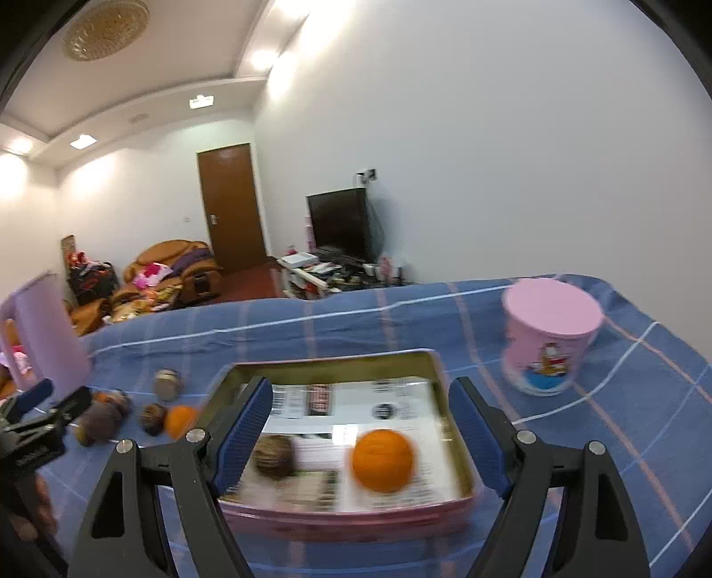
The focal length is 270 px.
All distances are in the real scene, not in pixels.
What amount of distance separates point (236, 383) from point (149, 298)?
2135 millimetres

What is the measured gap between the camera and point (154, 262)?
293.8 cm

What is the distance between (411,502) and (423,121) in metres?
1.39

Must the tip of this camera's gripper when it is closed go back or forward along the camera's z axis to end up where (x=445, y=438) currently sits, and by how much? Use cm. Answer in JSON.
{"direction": "forward", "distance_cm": 6.6}

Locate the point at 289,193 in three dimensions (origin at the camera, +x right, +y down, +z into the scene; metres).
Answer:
(-0.777, -1.272, 2.835)

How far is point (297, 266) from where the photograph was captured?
6.874 ft

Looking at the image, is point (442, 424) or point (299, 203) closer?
point (442, 424)

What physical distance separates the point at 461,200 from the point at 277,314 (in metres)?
1.03

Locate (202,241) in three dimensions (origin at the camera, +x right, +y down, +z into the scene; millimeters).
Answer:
(-2410, -997, 3637)

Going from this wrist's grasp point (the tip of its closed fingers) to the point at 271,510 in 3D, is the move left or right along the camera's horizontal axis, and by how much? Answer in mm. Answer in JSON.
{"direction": "left", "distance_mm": 48}

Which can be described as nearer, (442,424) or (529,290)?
(442,424)

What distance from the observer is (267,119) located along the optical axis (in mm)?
2874

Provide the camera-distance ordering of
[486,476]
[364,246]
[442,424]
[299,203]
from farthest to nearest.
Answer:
[299,203], [364,246], [442,424], [486,476]

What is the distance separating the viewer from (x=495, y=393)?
233 millimetres

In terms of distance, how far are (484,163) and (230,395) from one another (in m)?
1.11

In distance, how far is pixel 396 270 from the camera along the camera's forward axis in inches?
55.14

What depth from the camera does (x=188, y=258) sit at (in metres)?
3.02

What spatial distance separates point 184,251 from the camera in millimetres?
3187

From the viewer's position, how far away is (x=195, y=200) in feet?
11.20

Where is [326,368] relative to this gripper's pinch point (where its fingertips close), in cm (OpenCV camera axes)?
(-3.1, 2.2, 12.2)

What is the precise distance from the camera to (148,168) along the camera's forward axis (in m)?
2.82

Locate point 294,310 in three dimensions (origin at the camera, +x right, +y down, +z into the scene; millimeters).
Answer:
(-78, 5, 330)

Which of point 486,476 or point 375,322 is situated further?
point 375,322

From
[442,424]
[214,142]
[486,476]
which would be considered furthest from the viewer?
[214,142]

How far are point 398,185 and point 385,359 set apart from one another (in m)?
1.35

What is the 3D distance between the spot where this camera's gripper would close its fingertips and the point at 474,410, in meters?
0.06

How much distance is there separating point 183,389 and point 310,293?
5.747ft
